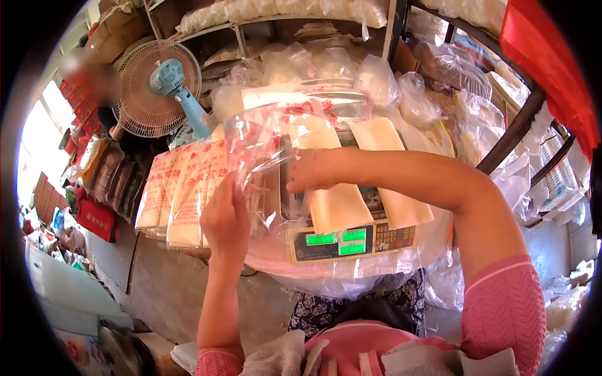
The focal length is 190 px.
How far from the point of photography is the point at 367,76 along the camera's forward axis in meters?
0.626

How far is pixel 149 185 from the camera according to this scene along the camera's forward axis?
18.00 inches

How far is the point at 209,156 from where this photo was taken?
0.468m

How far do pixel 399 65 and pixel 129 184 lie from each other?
208.4 centimetres

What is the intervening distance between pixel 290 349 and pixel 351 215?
25.1cm

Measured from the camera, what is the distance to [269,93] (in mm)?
610

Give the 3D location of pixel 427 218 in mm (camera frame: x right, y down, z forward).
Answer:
(236, 55, 342)

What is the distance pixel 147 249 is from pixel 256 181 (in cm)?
124.5

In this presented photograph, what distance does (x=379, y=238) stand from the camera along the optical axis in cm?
42.1

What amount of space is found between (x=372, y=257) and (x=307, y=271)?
0.547 ft

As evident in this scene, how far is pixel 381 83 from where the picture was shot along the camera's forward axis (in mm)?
592

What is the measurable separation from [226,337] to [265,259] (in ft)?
0.800

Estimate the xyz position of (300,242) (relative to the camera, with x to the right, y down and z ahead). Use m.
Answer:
(-0.025, 0.113, 0.419)

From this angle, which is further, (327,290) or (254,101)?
(254,101)

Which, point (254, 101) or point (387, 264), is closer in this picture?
point (387, 264)

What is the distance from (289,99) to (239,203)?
1.643ft

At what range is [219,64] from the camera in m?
0.888

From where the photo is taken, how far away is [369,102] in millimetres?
629

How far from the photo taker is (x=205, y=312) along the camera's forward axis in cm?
23.1

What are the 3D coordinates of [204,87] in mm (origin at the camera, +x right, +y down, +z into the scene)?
(-540, -525, 760)
